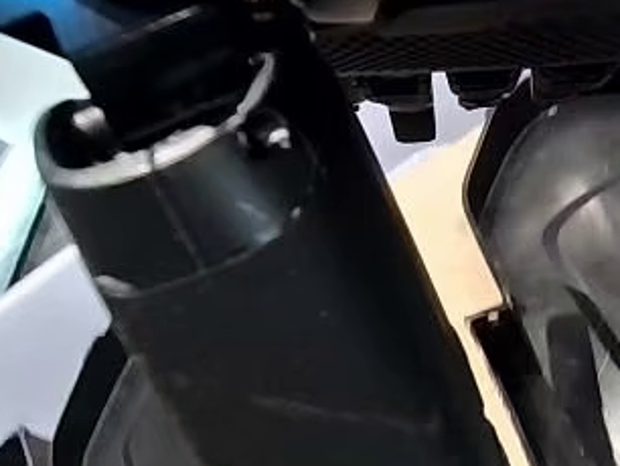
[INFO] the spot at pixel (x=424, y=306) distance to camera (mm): 77
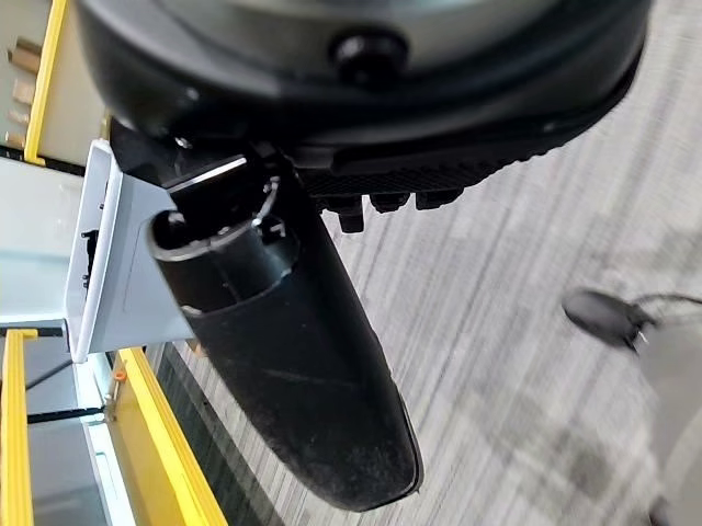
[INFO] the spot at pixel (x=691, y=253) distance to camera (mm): 465
